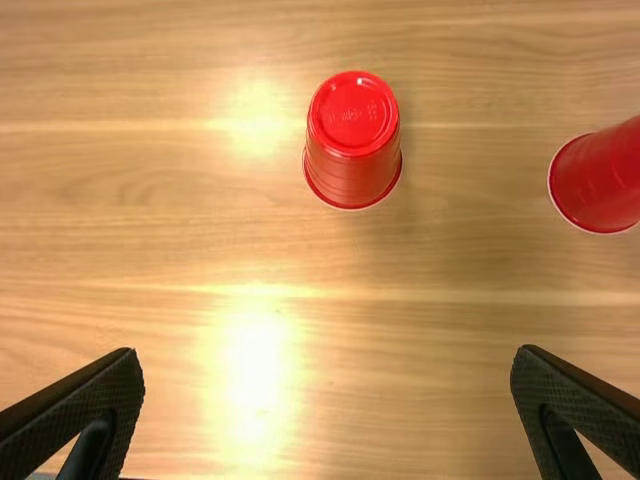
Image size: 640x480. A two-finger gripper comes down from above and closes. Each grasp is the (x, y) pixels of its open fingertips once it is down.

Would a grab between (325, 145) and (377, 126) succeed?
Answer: No

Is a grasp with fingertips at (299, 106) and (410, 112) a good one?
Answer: Yes

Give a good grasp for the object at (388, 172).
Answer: [[297, 139], [409, 147]]

